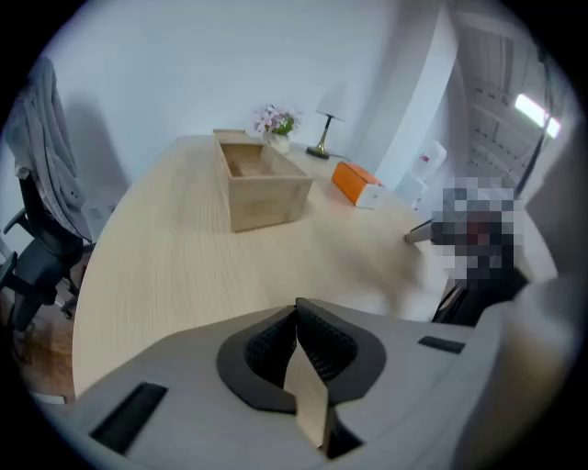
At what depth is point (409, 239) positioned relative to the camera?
0.893 ft

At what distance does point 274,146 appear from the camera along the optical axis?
484 mm

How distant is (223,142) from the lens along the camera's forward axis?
0.251 metres

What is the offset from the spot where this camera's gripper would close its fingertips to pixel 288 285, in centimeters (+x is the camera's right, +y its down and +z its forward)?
(-1.6, 0.6, 4.5)

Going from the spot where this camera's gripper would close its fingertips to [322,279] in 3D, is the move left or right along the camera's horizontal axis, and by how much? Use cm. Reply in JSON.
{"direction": "right", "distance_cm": 2.7}

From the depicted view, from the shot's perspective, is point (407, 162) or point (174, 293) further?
point (407, 162)

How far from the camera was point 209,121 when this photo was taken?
0.507 metres

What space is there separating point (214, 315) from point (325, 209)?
263 millimetres

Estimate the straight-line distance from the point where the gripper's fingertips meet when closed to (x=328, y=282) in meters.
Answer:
0.070

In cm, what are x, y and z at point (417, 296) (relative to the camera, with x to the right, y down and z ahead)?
(21.6, 11.3, 18.7)

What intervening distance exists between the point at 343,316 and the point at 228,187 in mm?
166

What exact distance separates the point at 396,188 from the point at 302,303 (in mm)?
1809

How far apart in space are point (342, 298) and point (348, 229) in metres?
0.144

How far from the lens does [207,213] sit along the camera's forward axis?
192 mm

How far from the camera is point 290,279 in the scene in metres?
0.160

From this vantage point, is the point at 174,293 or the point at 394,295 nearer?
the point at 174,293

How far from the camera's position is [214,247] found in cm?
15.9

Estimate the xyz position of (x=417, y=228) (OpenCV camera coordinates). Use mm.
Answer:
(272, -13, 251)

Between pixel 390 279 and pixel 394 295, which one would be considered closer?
pixel 394 295

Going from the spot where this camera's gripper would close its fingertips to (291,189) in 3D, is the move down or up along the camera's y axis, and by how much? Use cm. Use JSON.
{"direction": "up", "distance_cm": 11.6}

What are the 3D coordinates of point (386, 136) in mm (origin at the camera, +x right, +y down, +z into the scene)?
(702, -759, 830)

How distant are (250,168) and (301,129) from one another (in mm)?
664

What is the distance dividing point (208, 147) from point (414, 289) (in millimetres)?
716

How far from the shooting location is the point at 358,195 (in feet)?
1.095

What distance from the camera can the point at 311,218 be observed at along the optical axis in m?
0.258

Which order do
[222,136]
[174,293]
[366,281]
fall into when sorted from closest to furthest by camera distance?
[174,293]
[366,281]
[222,136]

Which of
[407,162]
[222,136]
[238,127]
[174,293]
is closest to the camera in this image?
[174,293]
